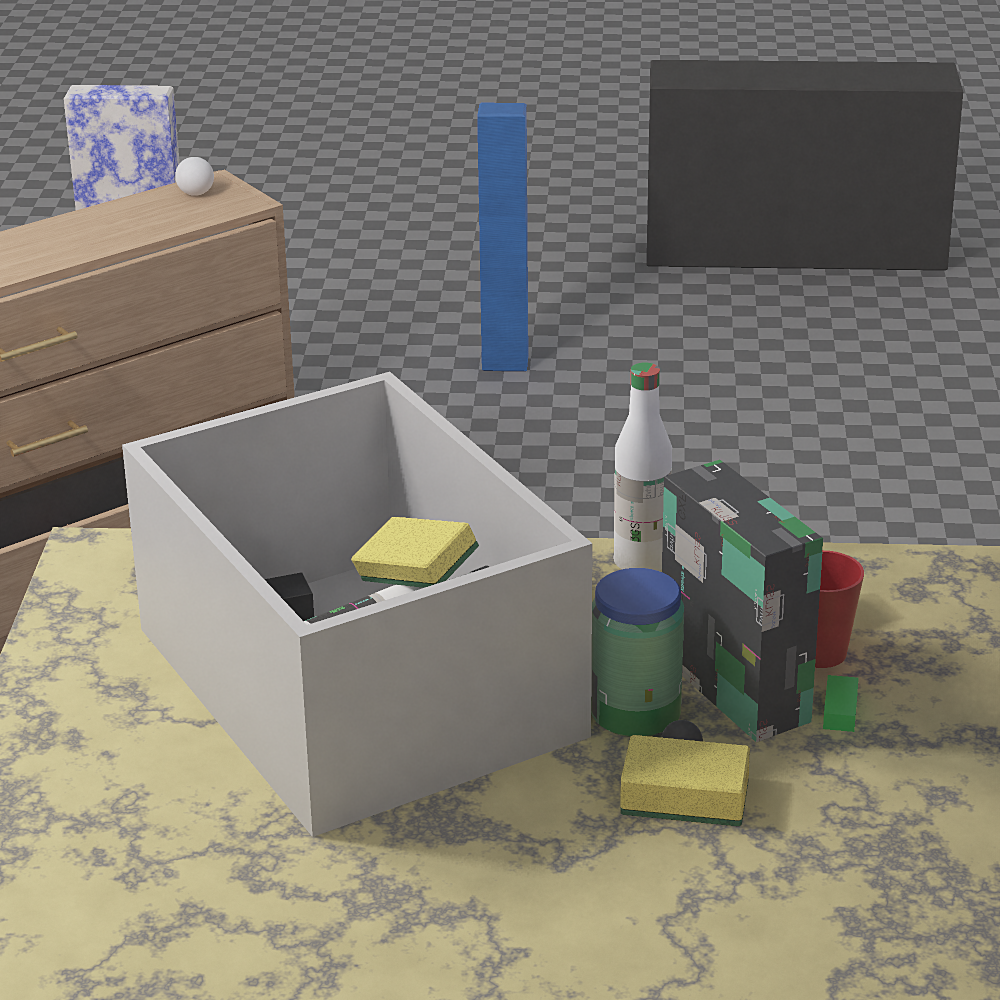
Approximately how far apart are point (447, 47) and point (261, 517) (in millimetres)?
3974

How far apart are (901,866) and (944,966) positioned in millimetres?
135

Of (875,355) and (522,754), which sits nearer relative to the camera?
(522,754)

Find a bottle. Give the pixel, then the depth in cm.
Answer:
(641, 475), 257.6 cm

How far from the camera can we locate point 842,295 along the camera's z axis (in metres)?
5.065

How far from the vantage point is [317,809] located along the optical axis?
224.5 centimetres

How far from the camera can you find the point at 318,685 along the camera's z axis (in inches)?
85.82

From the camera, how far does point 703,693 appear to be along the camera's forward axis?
8.006 feet

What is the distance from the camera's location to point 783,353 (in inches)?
190.74

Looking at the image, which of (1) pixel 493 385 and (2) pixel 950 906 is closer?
(2) pixel 950 906

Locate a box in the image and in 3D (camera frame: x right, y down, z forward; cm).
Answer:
[744, 597], at (23.0, 9.2, 231.9)

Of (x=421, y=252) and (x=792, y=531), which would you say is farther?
(x=421, y=252)

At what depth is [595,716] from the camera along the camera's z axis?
94.26 inches

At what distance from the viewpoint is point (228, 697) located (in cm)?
236.3

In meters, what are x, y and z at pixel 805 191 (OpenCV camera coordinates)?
(0.631, -0.637, 5.085)

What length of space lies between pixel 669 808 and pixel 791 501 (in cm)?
213.9

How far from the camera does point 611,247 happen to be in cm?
528.1

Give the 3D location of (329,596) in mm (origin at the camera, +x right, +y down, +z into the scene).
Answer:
(-180, 102, 2601)

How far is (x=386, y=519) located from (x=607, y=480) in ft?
5.955
